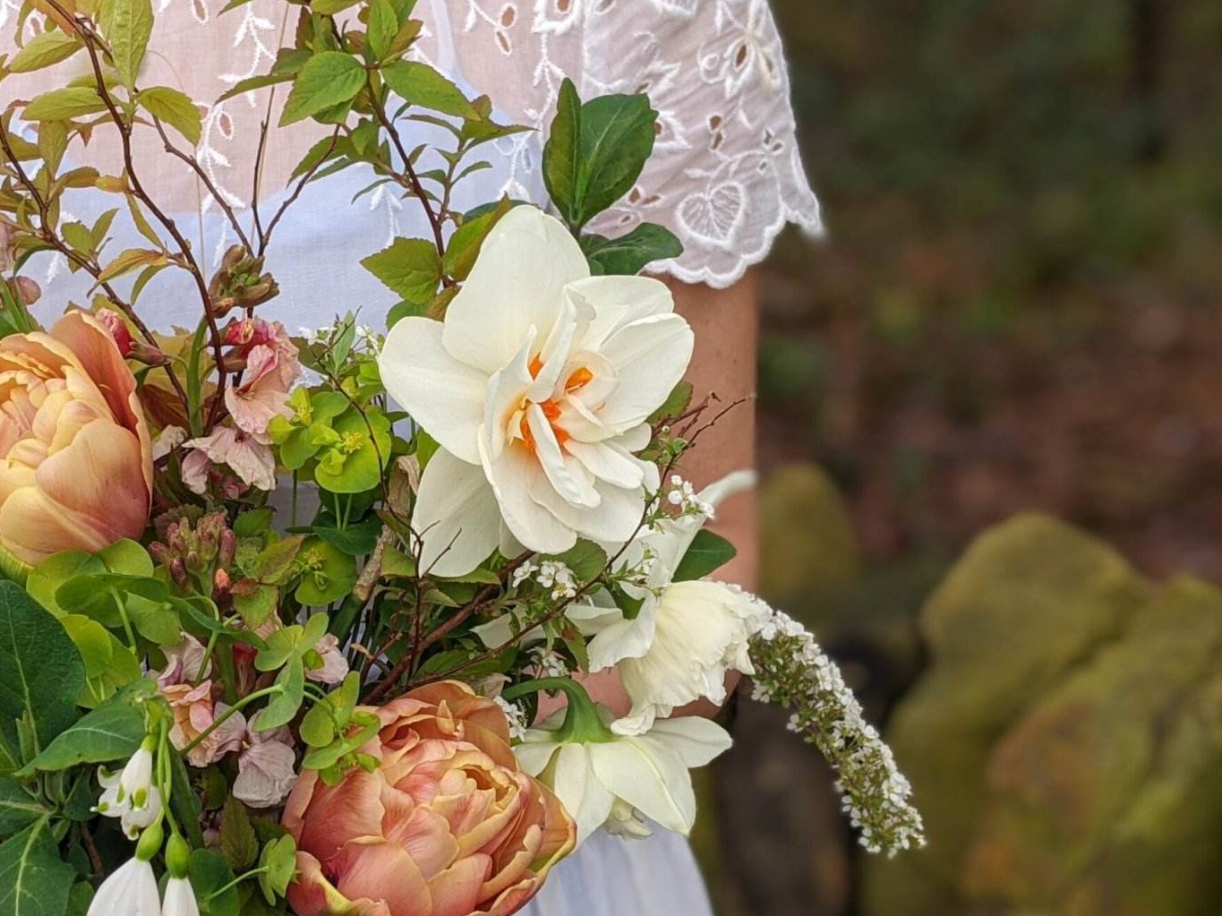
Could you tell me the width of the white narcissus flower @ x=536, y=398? 9.4 centimetres
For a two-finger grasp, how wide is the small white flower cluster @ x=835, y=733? 1.7 centimetres
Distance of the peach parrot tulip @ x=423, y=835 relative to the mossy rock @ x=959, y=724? 100.9 centimetres
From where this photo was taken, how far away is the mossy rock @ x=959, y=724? 168.5 centimetres
